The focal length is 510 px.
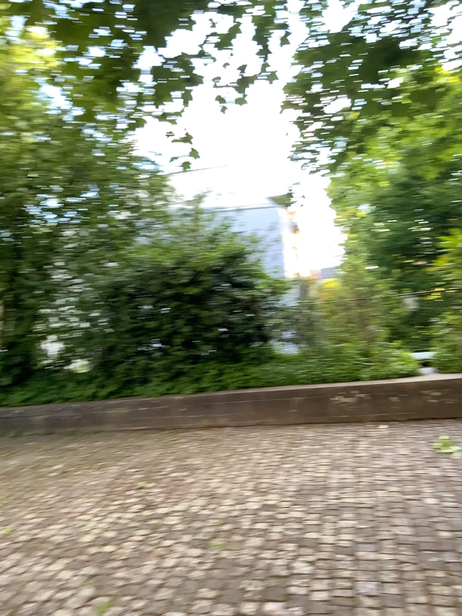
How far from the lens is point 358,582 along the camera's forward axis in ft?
7.75

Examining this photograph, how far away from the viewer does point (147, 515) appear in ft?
10.8

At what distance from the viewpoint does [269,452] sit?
4.59 m

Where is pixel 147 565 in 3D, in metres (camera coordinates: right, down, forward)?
(-0.43, 1.37, 2.66)

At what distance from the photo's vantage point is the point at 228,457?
4.53 meters

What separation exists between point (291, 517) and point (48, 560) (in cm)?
140

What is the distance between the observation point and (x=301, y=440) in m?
4.96

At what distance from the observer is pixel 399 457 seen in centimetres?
408

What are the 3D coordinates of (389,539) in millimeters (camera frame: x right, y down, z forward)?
(851, 1266, 2736)

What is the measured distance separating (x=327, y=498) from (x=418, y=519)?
2.03 feet

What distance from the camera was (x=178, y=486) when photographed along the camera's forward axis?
3.83 meters

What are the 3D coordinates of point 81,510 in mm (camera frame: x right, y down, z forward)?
(-997, 1406, 3459)

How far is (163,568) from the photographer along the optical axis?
2619 millimetres

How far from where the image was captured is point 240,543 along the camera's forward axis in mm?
2818
